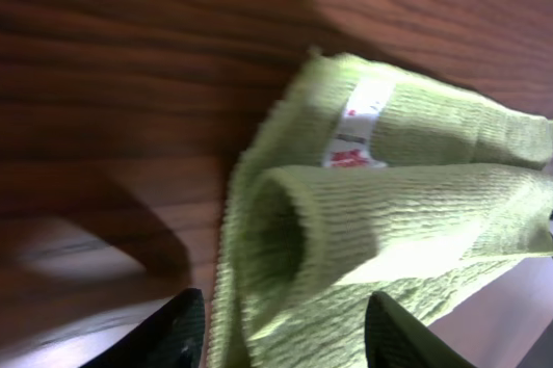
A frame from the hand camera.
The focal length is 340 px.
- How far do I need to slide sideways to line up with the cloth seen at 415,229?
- 1.7 inches to the right, approximately.
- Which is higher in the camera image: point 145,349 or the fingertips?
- In the camera image, the fingertips appear higher than point 145,349.
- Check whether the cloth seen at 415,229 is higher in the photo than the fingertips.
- Yes.
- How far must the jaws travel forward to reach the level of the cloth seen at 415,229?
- Still 0.9 inches.
